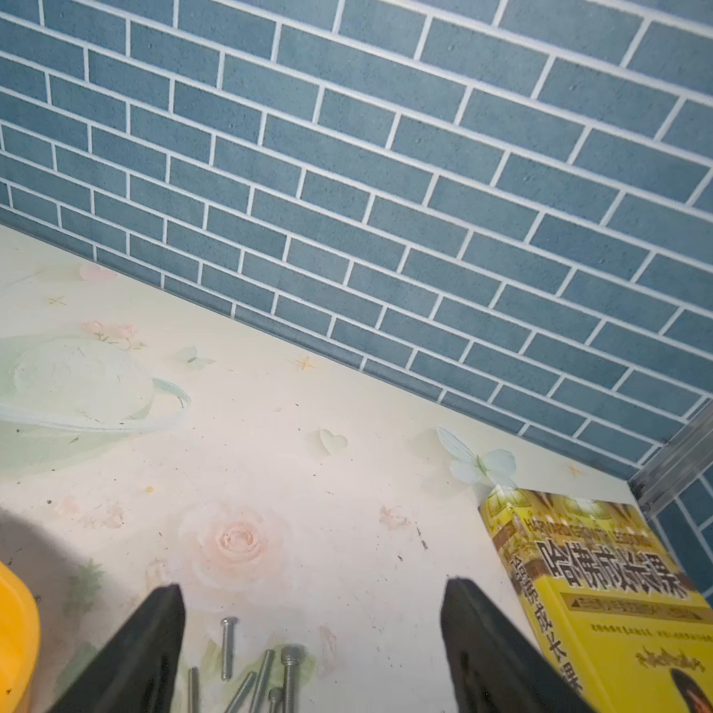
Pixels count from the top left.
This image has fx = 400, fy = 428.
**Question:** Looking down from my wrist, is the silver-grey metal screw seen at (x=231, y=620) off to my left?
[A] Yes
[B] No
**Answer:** A

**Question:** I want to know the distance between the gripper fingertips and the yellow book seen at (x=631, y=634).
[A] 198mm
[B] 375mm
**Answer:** B

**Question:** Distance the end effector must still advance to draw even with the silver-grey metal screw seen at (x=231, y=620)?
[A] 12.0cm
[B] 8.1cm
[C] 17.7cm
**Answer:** A

